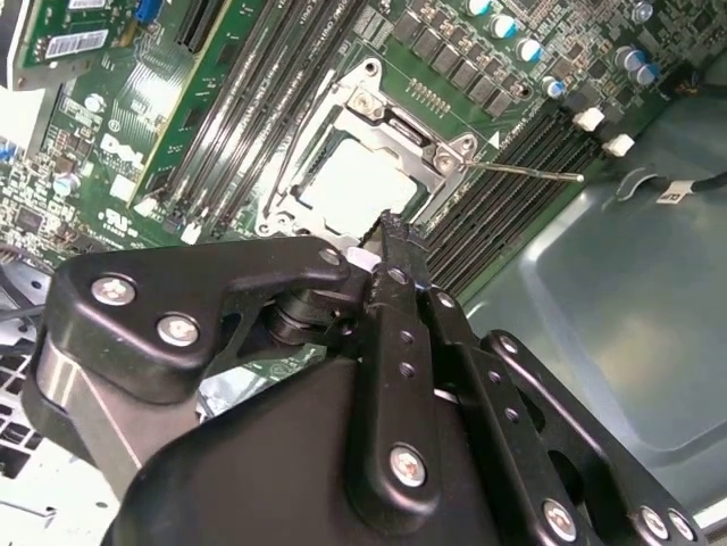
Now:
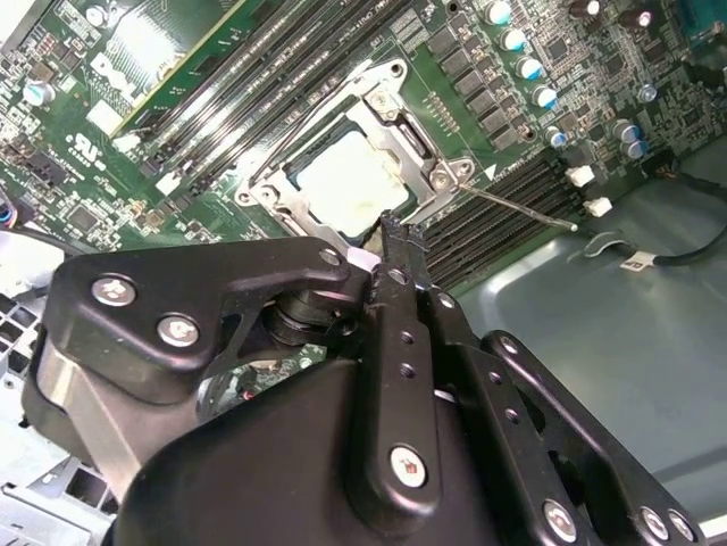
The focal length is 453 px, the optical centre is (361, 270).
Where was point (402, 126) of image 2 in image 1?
[392, 121]
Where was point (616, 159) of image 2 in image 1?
[627, 90]
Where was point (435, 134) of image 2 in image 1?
[428, 120]
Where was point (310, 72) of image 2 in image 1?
[290, 95]
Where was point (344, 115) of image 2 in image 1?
[333, 126]
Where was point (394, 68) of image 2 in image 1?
[369, 68]
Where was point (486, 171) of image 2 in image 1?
[490, 141]
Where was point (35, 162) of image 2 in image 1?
[79, 244]
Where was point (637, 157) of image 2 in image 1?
[650, 81]
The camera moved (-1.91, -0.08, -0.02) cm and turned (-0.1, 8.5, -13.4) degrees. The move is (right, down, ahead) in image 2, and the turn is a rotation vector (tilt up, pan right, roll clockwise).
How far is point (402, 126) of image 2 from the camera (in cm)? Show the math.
In image 1: (392, 121)
Lens distortion: small
With the camera's turn undone = (392, 121) rotated by (0.1, -8.5, 13.4) degrees = (359, 124)
Shift in x = 359 - 402 = -43 px
Pixels from centre = 359 - 361 = -2 px
Depth = (focal length · move right - pixels from centre · move ahead) / shift = (453 · (-1.91) - (-2) · (-0.02)) / (-43) = (-865.23 - 0.04) / (-43) = -865.27 / (-43) = 20.1 cm
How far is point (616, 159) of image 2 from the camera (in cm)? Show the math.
In image 1: (627, 90)
Lens distortion: small
With the camera's turn undone = (627, 90) rotated by (0.1, -8.5, 13.4) degrees = (575, 157)
Shift in x = 575 - 616 = -41 px
Pixels from centre = 575 - 361 = 214 px
Depth = (focal length · move right - pixels from centre · move ahead) / shift = (453 · (-1.91) - 214 · (-0.02)) / (-41) = (-865.23 - (-4.28)) / (-41) = -860.95 / (-41) = 21.0 cm
